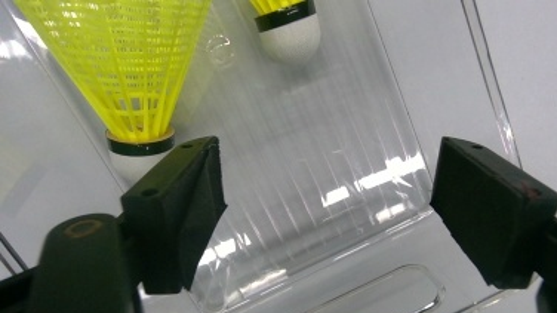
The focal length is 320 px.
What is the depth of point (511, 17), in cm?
17.1
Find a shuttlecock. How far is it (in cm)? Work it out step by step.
Location: (286, 21)
Edge pixels: (259, 32), (320, 32)
Size in pixels = 320 - 259 = 61 px
Physical size: about 2.6 cm
Depth = focal length * physical size / size in pixels = 320 * 2.6 / 61 = 13.6 cm
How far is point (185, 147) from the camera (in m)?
0.10
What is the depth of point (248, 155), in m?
0.17
